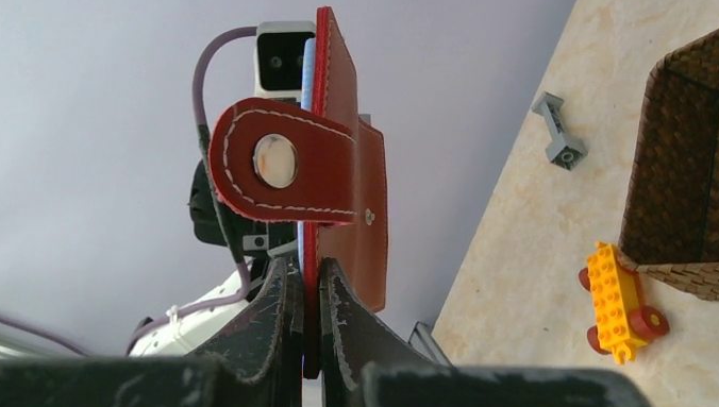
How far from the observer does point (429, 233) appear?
837mm

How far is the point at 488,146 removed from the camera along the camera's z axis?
82.7 centimetres

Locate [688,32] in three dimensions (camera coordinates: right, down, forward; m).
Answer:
(0.344, -0.180, 0.505)

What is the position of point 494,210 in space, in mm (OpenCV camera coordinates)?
(213, 12, 754)

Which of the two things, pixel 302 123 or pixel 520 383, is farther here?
pixel 302 123

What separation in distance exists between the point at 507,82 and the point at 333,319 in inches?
31.58

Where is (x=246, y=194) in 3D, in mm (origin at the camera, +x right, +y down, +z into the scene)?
(-25, -2, 98)

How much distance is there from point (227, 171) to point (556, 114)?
2.159 ft

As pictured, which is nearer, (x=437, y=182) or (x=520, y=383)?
(x=520, y=383)

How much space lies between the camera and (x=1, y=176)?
713mm

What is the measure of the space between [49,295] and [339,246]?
82.2 cm

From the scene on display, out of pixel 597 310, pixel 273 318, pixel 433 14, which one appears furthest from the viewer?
pixel 433 14

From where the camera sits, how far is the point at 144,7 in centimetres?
70.6

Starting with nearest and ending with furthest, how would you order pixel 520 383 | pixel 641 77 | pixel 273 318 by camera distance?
pixel 520 383 < pixel 273 318 < pixel 641 77

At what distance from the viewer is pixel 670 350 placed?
1.292 feet

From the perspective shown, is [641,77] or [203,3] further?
[203,3]

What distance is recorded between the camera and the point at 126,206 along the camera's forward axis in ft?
2.46

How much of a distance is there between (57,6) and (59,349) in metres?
0.58

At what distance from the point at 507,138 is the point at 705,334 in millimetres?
505

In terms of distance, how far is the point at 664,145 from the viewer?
0.40 meters

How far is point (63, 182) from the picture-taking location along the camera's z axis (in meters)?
0.73

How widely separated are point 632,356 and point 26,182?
0.86 m

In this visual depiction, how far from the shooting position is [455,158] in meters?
0.82
